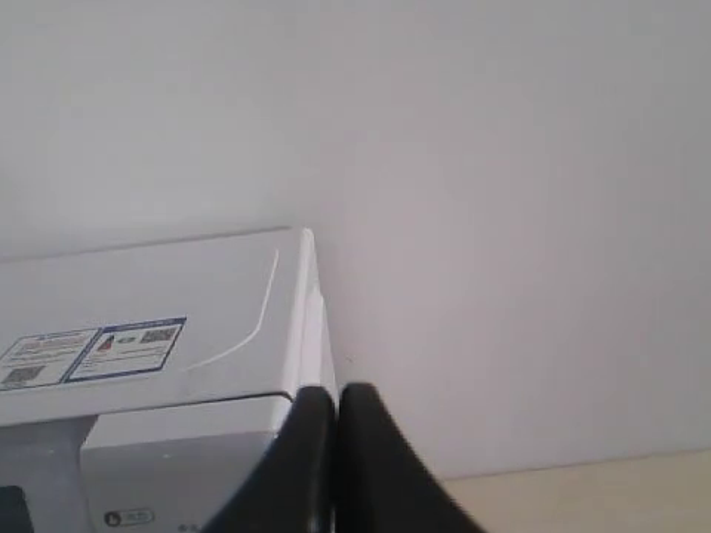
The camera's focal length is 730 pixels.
Work out how far the white wall at pixel column 535, row 139 is from the spot at pixel column 492, row 427.
=> 0.248 meters
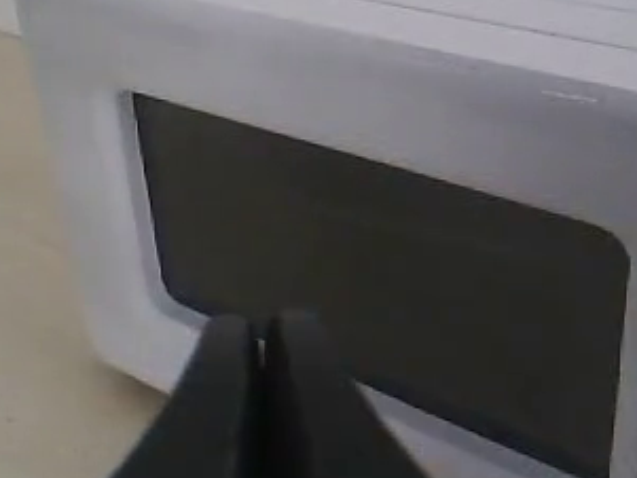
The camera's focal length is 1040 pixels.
Work out how far the spot at pixel column 320, row 210 is from the spot at pixel column 350, row 299.
=> 0.044 meters
